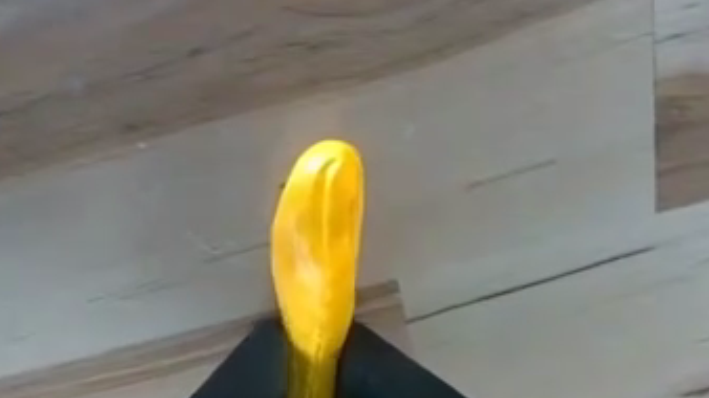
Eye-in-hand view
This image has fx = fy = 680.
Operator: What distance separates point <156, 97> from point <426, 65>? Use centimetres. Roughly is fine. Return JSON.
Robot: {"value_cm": 4}
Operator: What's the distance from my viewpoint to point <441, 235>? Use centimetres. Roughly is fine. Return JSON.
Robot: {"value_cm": 10}
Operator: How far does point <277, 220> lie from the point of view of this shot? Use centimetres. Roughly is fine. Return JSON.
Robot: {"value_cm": 10}
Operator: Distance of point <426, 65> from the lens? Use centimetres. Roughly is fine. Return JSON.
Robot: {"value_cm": 9}
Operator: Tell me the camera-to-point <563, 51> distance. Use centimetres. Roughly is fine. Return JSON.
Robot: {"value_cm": 10}
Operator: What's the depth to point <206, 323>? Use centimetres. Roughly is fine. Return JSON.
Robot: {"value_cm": 11}
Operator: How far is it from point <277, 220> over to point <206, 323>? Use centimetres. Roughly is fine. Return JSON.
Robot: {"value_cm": 2}
